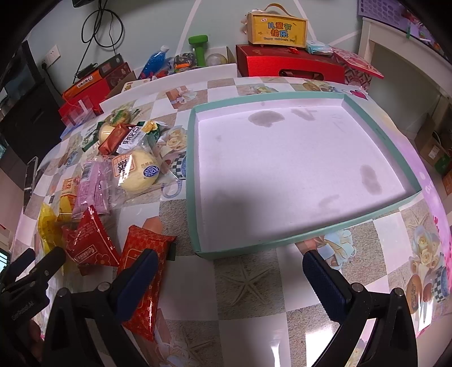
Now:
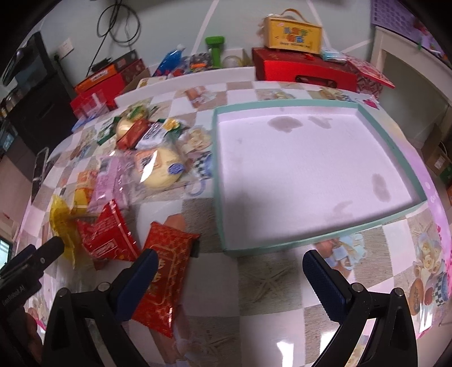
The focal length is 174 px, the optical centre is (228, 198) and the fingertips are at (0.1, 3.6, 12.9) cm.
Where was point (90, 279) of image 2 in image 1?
[78, 284]
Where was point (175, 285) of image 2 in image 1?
[153, 288]
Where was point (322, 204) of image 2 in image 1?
[306, 200]
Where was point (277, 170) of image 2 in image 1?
[256, 166]
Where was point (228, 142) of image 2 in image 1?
[206, 141]
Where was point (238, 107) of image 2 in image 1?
[217, 104]
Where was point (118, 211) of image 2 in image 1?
[97, 216]
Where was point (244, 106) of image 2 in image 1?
[223, 103]
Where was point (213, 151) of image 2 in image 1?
[190, 151]
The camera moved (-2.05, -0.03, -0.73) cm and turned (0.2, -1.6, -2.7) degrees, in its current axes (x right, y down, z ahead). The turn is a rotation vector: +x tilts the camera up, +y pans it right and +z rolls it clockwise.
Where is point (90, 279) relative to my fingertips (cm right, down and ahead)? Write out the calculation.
Same point in image 1: (78, 284)
Lens distortion: too large to triangulate
Depth ≈ 15.7 cm
Right of the camera ≈ -18.4 cm
Down from the camera ≈ 10.8 cm
Offset = (right, down, depth) - fingertips = (-18.4, 10.8, 15.7) - (0.1, 3.6, 12.9) = (-18.5, 7.2, 2.8) cm
Between the fingers? no
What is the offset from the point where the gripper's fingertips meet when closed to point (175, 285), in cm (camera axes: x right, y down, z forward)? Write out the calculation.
Same point in image 1: (153, 288)
Lens distortion: too large to triangulate
Depth ≈ 14.6 cm
Right of the camera ≈ -5.1 cm
Down from the camera ≈ 8.2 cm
Offset = (right, down, depth) - fingertips = (-5.1, 8.2, 14.6) - (0.1, 3.6, 12.9) = (-5.2, 4.6, 1.7) cm
Between the fingers? no
